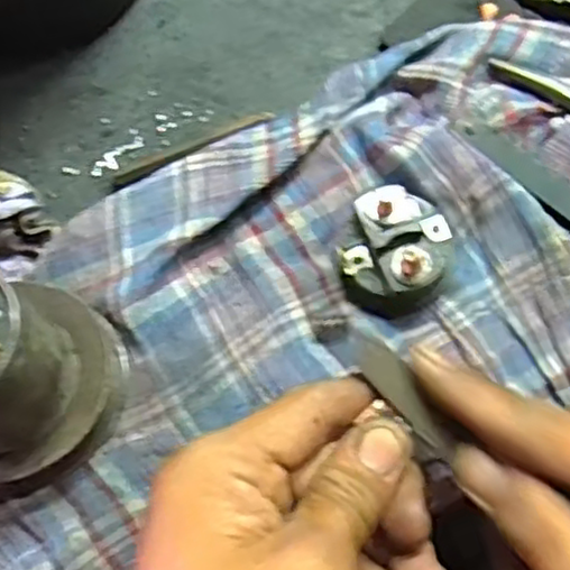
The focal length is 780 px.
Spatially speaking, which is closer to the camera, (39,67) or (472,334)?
(472,334)

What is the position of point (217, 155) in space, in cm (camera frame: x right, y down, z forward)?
(-2.8, -5.5, 33.0)

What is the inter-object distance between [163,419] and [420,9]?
0.22 m

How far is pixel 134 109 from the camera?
0.36 meters

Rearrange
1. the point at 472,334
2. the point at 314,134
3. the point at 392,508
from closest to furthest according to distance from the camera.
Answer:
the point at 392,508 < the point at 472,334 < the point at 314,134

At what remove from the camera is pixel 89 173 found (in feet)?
1.15

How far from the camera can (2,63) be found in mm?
362

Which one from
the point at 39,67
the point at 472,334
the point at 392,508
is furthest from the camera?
the point at 39,67

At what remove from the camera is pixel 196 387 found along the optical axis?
1.003ft

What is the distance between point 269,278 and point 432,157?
8.3 cm

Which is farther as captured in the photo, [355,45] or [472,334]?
[355,45]

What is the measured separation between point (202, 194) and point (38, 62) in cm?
10.8

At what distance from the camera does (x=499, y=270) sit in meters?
0.31

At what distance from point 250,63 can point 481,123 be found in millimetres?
112

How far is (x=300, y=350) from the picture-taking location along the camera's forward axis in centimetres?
30.2

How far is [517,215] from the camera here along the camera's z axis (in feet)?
1.02

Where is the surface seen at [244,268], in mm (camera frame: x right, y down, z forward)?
(-16, -7, 316)

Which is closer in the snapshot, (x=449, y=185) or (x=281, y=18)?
(x=449, y=185)

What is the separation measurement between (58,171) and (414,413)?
191 mm

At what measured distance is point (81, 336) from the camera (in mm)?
296

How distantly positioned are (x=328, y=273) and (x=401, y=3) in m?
0.14

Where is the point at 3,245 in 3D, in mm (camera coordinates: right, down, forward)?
(-113, -17, 331)

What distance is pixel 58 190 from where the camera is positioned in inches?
13.73
